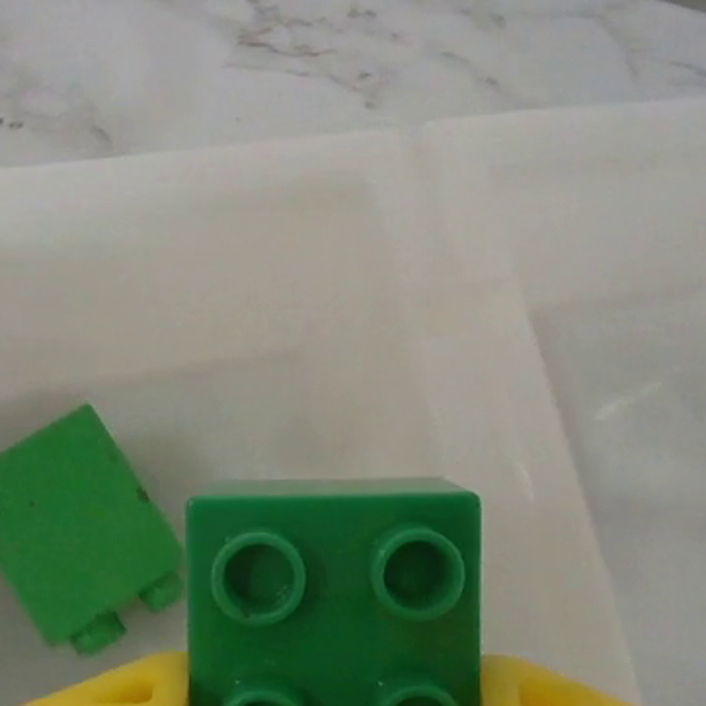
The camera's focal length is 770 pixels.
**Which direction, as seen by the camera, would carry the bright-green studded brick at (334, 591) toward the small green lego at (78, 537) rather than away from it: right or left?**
Left

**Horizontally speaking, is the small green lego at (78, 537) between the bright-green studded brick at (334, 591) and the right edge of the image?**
No

